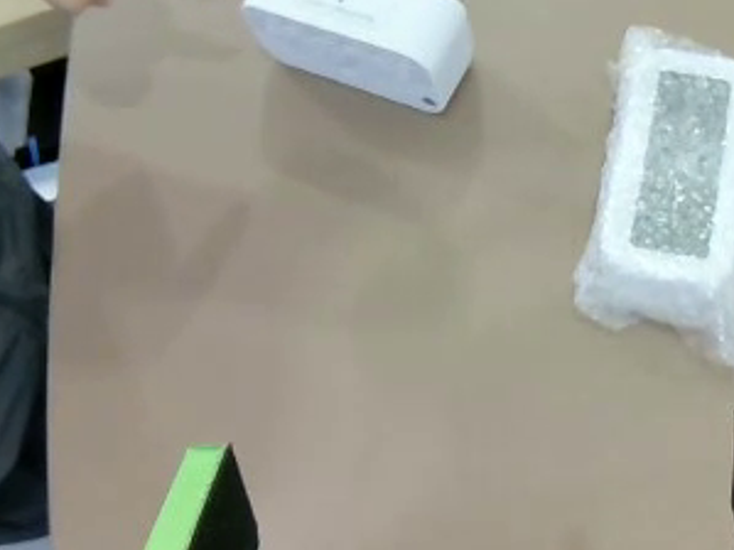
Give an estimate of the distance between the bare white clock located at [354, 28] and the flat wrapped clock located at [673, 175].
197 mm
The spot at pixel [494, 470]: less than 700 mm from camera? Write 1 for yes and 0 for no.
1
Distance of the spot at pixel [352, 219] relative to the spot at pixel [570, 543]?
226 mm
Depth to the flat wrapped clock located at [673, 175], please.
439 mm
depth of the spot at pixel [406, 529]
466 mm
